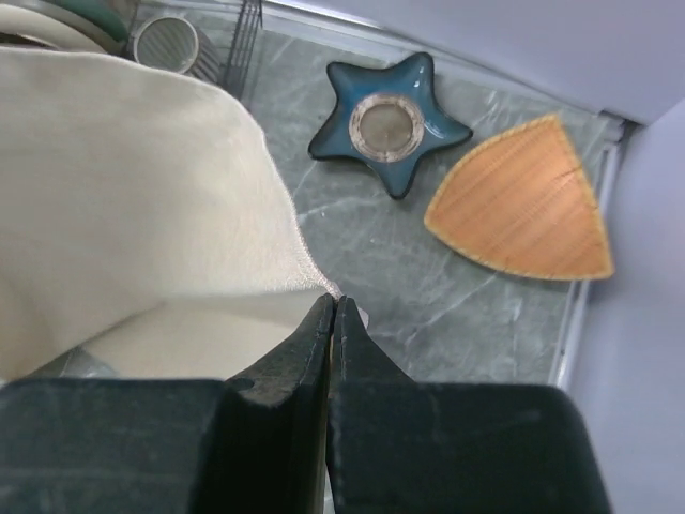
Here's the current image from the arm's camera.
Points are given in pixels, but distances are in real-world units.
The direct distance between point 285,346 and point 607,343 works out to 0.543 metres.
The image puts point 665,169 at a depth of 0.512 metres.
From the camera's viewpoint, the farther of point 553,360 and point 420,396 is point 553,360.
